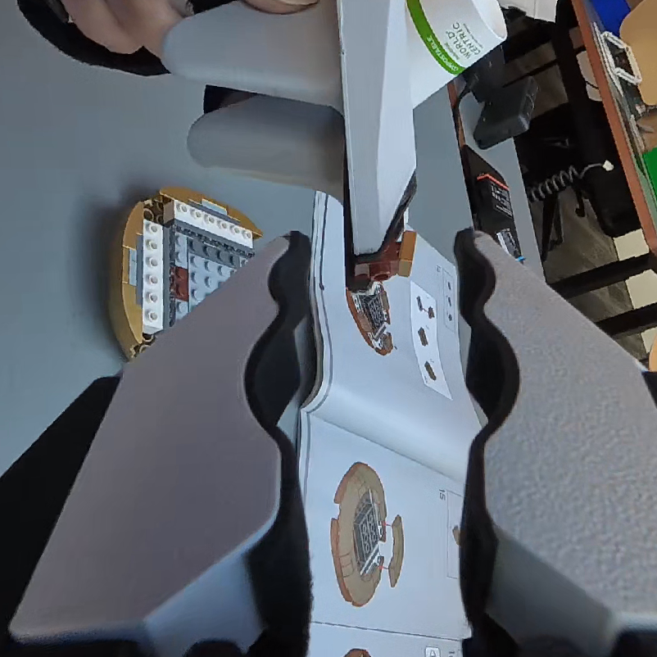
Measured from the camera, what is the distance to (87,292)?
28.1 cm

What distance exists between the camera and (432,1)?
411mm

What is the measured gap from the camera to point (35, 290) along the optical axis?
10.36 inches

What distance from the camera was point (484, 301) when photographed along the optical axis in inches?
4.20

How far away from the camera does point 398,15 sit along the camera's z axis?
0.146m

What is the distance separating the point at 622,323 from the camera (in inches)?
82.79

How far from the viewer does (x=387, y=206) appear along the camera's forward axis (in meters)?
0.141

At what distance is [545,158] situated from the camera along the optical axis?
212.0 centimetres

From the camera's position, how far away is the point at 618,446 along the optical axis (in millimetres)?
80
